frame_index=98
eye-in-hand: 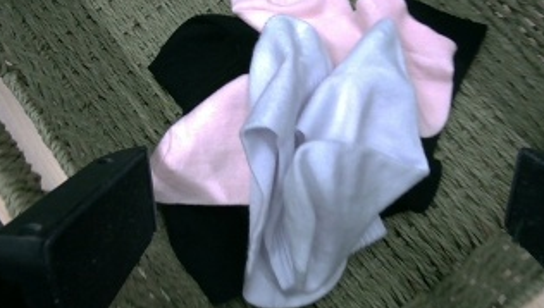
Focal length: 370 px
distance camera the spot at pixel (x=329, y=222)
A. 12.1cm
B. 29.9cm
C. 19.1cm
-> C
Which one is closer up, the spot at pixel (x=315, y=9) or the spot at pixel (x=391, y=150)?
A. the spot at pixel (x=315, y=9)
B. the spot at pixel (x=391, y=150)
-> B
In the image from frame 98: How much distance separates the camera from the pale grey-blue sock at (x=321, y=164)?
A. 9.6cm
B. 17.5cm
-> B
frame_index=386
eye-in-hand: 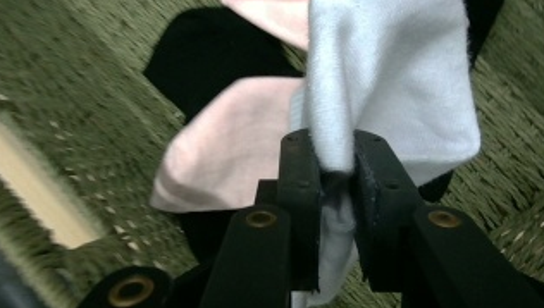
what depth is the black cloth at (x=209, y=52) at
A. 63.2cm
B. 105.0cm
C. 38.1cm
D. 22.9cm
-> D
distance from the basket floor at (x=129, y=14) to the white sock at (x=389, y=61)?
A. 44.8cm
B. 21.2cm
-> B
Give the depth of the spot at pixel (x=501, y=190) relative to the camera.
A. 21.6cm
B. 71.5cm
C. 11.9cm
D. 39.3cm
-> A
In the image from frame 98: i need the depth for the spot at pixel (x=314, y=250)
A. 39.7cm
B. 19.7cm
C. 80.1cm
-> B
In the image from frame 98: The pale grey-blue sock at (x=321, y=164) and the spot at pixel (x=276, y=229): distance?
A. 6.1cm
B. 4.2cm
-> B
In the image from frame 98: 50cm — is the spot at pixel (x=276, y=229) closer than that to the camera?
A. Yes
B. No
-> A
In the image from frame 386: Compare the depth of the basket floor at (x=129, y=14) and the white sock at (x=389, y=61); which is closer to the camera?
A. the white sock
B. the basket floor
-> A
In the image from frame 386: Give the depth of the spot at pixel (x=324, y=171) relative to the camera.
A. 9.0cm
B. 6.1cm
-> A
